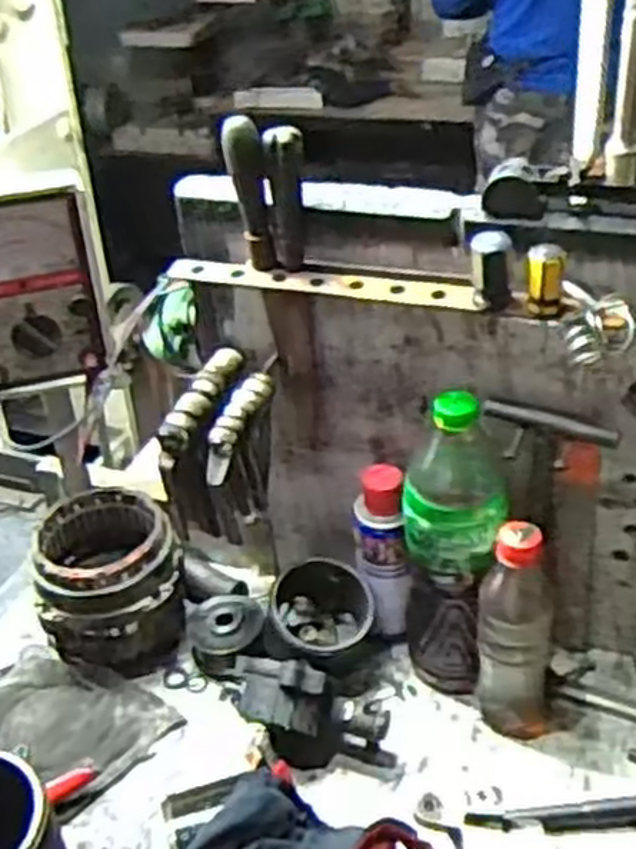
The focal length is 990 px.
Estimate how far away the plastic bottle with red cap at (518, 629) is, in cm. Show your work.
Edge pixels: (516, 520), (512, 738)
Actual size ≈ 16.5 cm
Size in pixels = √((516 − 512)² + (738 − 520)²) = 218 px
Distance = focal length × actual size / size in pixels = 990 × 16.5 / 218 = 74.9 cm
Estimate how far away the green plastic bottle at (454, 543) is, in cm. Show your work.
Edge pixels: (454, 389), (454, 695)
Actual size ≈ 23.8 cm
Size in pixels = 695 − 389 = 306 px
Distance = focal length × actual size / size in pixels = 990 × 23.8 / 306 = 77.0 cm
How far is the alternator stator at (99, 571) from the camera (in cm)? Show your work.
Edge pixels: (112, 488), (112, 671)
Actual size ≈ 16.3 cm
Size in pixels = 671 − 488 = 183 px
Distance = focal length × actual size / size in pixels = 990 × 16.3 / 183 = 88.2 cm
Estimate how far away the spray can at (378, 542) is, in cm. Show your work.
Edge pixels: (376, 463), (387, 639)
Actual size ≈ 14.7 cm
Size in pixels = √((387 − 376)² + (639 − 463)²) = 176 px
Distance = focal length × actual size / size in pixels = 990 × 14.7 / 176 = 82.7 cm
